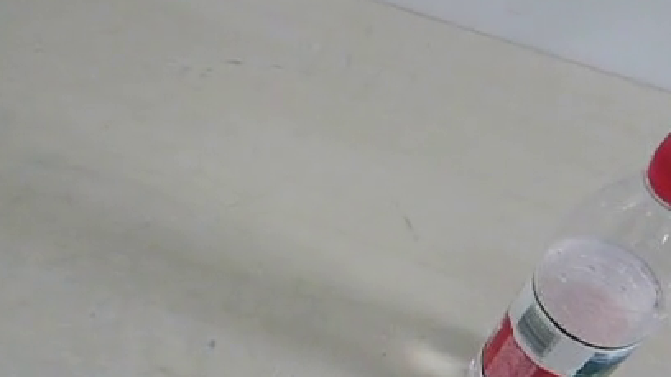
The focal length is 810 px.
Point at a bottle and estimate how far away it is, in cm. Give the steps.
Position in the image: (617, 269)
Opposite edges: (555, 243), (664, 317)
Apparent size = sqrt((664 - 555)^2 + (317 - 243)^2) = 132 px
Physical size: about 6.0 cm
Depth = focal length * physical size / apparent size = 810 * 6.0 / 132 = 36.8 cm
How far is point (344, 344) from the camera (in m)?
0.503
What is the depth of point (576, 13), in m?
0.635
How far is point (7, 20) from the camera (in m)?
0.611
